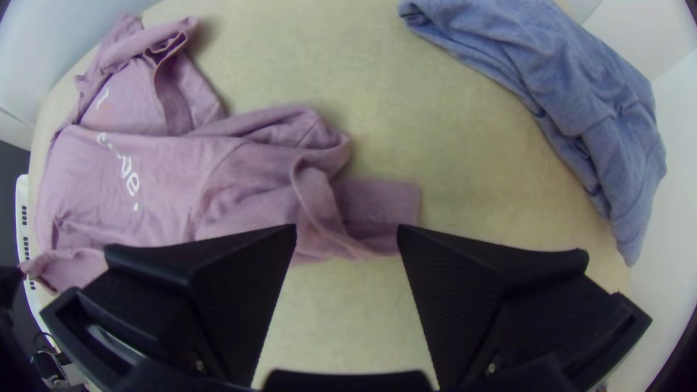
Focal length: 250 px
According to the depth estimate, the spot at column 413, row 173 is 15.1 centimetres from the camera.
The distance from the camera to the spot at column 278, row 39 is 17.7 centimetres.
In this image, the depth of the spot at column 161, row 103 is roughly 15.6 centimetres.
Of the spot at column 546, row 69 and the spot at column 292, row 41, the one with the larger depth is the spot at column 292, row 41.
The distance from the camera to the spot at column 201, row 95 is 17.2 centimetres.
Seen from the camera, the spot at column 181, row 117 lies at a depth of 16.2 centimetres.
